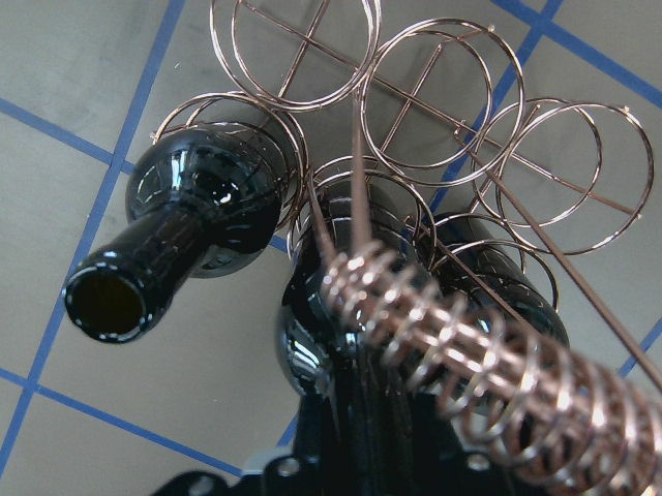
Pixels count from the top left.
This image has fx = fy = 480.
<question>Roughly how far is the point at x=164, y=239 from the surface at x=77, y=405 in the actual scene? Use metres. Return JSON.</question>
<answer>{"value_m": 0.387}</answer>
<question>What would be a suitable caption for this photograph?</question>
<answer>Dark bottles in a copper-toned wire rack, viewed from above.</answer>
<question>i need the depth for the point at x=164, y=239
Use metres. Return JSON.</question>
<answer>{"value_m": 0.156}</answer>
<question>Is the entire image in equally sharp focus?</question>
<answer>No, the coiled wire in the foreground is noticeably blurred.</answer>
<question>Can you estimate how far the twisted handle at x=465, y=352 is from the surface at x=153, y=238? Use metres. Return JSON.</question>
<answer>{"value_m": 0.101}</answer>
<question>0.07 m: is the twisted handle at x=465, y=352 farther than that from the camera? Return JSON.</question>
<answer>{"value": true}</answer>
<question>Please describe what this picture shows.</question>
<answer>The picture shows dark glass bottles in a copper-coloured wire rack with a coiled handle, standing on a pale tiled surface with blue lines, with part of a black gripper visible at the bottom edge.</answer>
